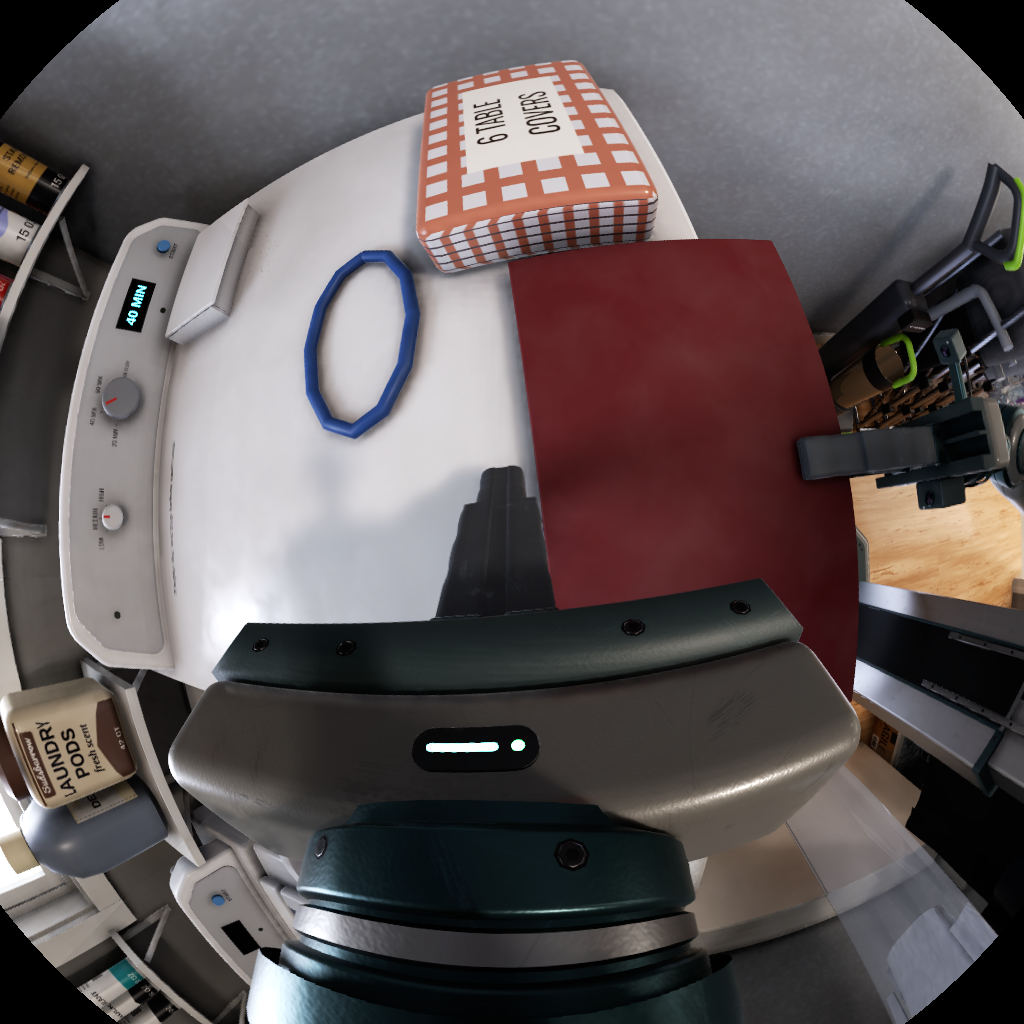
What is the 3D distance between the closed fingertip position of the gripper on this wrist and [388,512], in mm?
102

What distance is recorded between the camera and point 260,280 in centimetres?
31.6

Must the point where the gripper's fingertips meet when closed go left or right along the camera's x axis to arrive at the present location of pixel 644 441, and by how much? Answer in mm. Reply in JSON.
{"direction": "right", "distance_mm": 79}

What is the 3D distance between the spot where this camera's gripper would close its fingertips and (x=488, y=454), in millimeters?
52

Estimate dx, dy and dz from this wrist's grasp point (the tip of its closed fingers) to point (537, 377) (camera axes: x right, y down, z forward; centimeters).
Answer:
(1.9, -6.8, 1.6)

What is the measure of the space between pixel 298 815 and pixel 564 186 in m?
0.30

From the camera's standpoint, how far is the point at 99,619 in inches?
9.67

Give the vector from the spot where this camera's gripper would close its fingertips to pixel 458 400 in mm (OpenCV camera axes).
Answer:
(-33, -64, 50)

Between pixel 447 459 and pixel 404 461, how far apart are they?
0.107 ft

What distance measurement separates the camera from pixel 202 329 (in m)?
0.33

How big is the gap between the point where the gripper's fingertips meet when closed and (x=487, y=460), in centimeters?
5.0

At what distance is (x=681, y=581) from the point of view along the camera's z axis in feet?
0.66

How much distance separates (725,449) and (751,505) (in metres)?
0.04

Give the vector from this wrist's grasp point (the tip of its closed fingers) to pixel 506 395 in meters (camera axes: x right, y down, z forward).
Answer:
(0.000, -0.065, 0.044)

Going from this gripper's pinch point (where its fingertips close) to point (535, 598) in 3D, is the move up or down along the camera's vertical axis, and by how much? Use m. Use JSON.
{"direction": "down", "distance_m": 0.036}

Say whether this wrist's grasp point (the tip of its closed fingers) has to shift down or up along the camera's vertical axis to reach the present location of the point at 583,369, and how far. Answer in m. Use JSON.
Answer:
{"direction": "up", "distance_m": 0.072}

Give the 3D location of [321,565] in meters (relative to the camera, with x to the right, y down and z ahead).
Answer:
(-0.148, 0.041, 0.275)

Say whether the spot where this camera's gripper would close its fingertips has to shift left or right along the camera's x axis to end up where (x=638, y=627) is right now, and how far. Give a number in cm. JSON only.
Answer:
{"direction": "right", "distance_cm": 2.8}

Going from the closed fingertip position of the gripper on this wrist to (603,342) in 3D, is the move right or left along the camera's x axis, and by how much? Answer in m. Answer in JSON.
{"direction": "right", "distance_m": 0.059}

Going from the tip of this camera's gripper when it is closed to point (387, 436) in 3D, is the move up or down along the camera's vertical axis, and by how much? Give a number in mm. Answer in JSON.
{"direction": "up", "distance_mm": 42}
